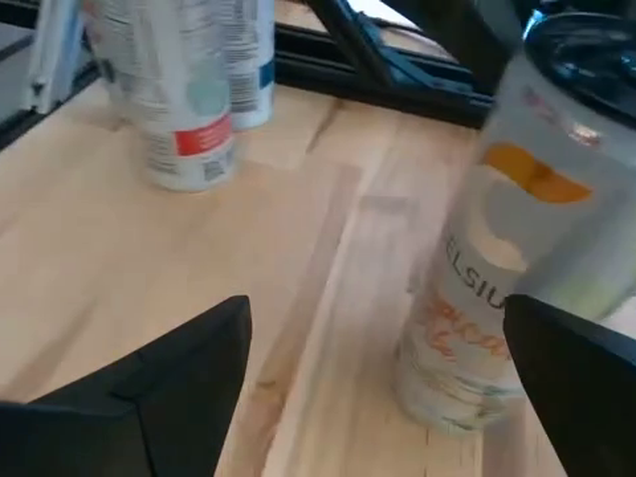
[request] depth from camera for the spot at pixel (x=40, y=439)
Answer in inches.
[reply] 1.7 in
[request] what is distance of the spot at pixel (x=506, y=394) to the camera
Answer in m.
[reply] 0.153 m
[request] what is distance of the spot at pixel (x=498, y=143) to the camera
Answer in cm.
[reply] 10.2 cm
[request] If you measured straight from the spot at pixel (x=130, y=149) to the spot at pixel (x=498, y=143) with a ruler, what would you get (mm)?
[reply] 263 mm
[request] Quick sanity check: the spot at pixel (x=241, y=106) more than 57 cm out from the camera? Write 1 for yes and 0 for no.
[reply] 0
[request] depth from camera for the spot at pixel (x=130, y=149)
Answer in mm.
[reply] 298 mm
